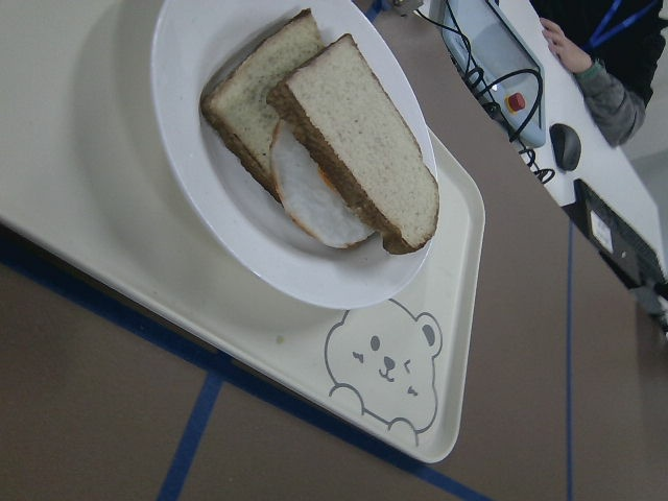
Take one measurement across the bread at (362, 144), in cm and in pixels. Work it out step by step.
Physical span ≈ 13.1 cm
Opposite edges: (305, 63), (429, 238)
Span in the image = √((429 − 305)² + (238 − 63)²) = 214 px
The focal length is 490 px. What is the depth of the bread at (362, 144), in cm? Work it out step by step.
Depth = focal length × physical span / span in the image = 490 × 13.1 / 214 = 30.0 cm
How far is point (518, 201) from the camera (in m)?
0.549
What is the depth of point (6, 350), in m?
0.197
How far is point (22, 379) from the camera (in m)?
0.198
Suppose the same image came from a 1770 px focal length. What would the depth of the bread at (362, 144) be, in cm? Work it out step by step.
Depth = focal length × physical span / span in the image = 1770 × 13.1 / 214 = 108.4 cm
